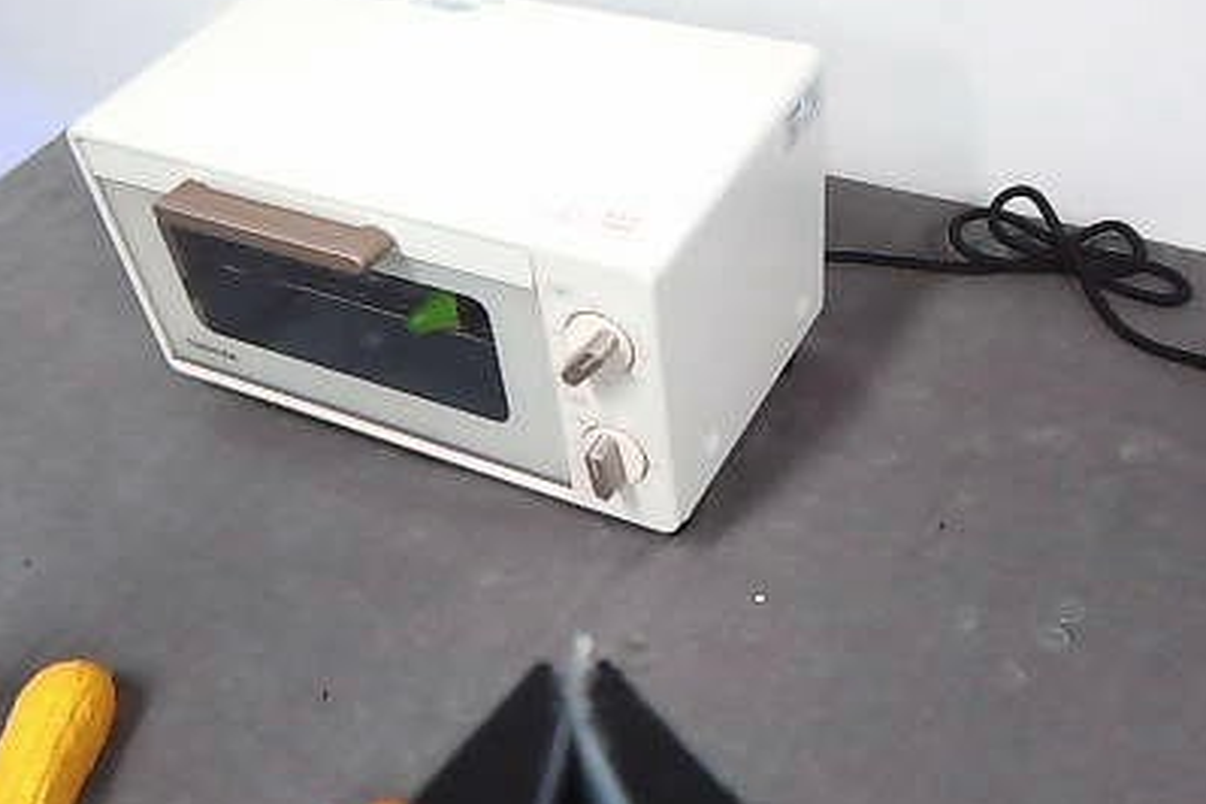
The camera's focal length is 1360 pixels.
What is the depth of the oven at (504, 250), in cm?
77.3
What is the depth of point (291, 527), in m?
0.78
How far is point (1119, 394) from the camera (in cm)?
79.1
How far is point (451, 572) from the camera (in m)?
0.75
